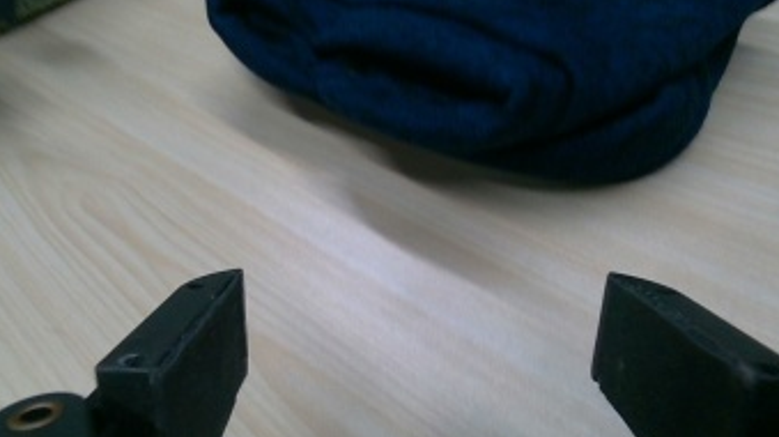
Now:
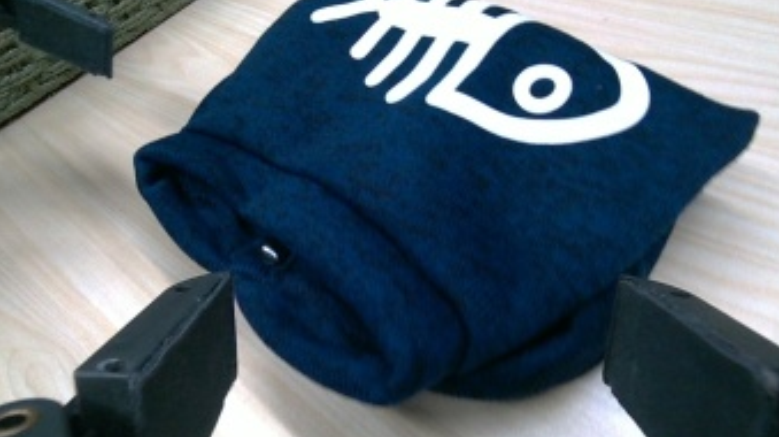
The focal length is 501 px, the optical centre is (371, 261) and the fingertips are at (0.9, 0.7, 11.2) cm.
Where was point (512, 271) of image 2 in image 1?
[606, 40]
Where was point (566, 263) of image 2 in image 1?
[655, 35]
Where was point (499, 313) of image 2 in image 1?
[598, 70]
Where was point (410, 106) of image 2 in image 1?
out of view
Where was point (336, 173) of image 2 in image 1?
out of view
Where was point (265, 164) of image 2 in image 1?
[336, 3]
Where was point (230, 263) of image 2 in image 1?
[310, 72]
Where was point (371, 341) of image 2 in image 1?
[476, 89]
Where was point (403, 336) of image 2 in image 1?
[517, 69]
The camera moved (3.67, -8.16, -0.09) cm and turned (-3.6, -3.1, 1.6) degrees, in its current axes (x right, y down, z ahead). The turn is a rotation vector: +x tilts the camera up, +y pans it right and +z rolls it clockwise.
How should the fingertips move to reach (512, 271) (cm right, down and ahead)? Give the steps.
Match in image 1: (606, 40)
Lens distortion: small
With the camera's turn undone = (606, 40) rotated by (3.6, 3.1, -1.6) degrees = (641, -13)
Parallax in y = -13 − 271 = -284 px
Pixels from centre = -13 − 261 = -274 px
Depth = (focal length × move down − pixels from centre × move ahead) ÷ parallax = (501 × (-8.16) − (-274) × (-0.09)) ÷ (-284) = (-4088.16 − 24.66) ÷ (-284) = -4112.82 ÷ (-284) = 14.5 cm
Right of the camera = (x − centre x) × depth ÷ focal length = (512 − 371) × 14.5 ÷ 501 = 4.1 cm
Down from the camera = (y − centre y) × depth ÷ focal length = (271 − 261) × 14.5 ÷ 501 = 0.3 cm
From the fingertips = (right, down, depth) − fingertips = (4.1, 0.3, 14.5) − (0.9, 0.7, 11.2) = (3.2, -0.4, 3.3) cm
Is that point where the fingertips would close? no
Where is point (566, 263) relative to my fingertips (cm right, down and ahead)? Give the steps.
Match in image 1: (655, 35)
Lens distortion: small
With the camera's turn undone = (655, 35) rotated by (3.6, 3.1, -1.6) degrees = (695, -21)
Parallax in y = -21 − 263 = -284 px
Pixels from centre = -21 − 261 = -282 px
Depth = (focal length × move down − pixels from centre × move ahead) ÷ parallax = (501 × (-8.16) − (-282) × (-0.09)) ÷ (-284) = (-4088.16 − 25.38) ÷ (-284) = -4113.54 ÷ (-284) = 14.5 cm
Right of the camera = (x − centre x) × depth ÷ focal length = (566 − 371) × 14.5 ÷ 501 = 5.6 cm
Down from the camera = (y − centre y) × depth ÷ focal length = (263 − 261) × 14.5 ÷ 501 = 0.1 cm
From the fingertips = (right, down, depth) − fingertips = (5.6, 0.1, 14.5) − (0.9, 0.7, 11.2) = (4.7, -0.6, 3.3) cm
Is that point where the fingertips would close? no
